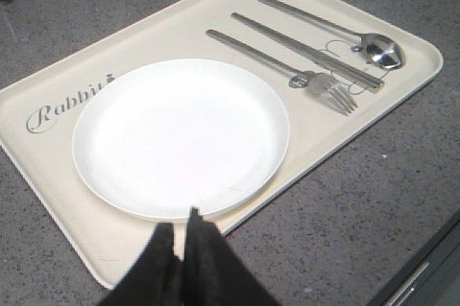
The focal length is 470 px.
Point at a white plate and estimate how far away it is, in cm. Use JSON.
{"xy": [181, 135], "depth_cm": 41.2}
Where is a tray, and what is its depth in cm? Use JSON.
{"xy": [30, 116], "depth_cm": 45.2}
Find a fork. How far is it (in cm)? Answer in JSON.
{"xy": [320, 83], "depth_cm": 44.3}
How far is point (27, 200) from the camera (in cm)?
38.6
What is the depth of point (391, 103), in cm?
41.7
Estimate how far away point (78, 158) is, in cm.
38.7
